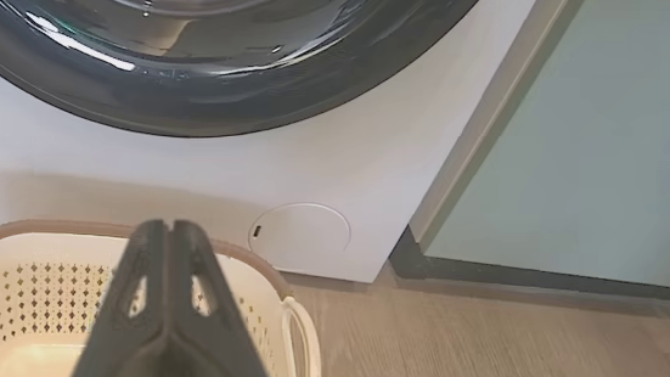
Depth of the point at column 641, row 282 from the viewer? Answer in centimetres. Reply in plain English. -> In this image, the depth of the point at column 641, row 282 is roughly 83.0 cm.
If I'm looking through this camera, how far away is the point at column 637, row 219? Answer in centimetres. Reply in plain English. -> The distance between the camera and the point at column 637, row 219 comes out to 74.0 cm.
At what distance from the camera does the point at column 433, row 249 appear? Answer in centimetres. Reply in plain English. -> By my estimate, the point at column 433, row 249 is 72.6 cm from the camera.
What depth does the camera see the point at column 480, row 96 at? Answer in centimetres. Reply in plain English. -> The depth at the point at column 480, row 96 is 57.9 cm.
